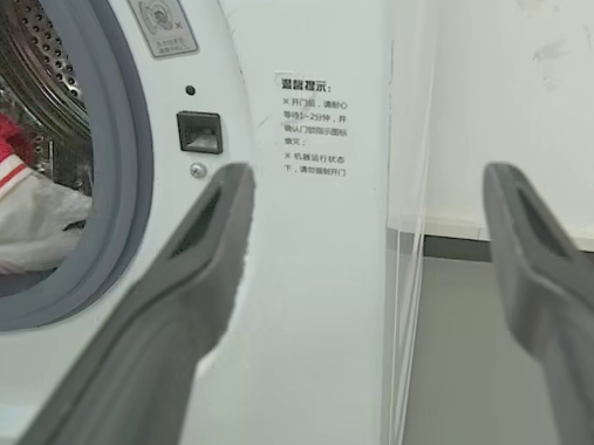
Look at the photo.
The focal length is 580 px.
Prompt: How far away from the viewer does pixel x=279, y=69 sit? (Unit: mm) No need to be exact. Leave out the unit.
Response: 248

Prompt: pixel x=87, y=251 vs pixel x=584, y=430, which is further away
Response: pixel x=87, y=251

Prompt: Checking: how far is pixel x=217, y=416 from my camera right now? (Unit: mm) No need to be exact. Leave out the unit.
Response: 387

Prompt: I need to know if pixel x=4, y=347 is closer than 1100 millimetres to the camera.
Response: yes

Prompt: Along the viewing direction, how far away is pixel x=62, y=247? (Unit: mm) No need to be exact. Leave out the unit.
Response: 388

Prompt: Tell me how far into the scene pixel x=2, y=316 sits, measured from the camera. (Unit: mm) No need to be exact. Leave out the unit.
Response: 422

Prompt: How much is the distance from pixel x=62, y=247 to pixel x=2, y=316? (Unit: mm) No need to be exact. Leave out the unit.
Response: 77

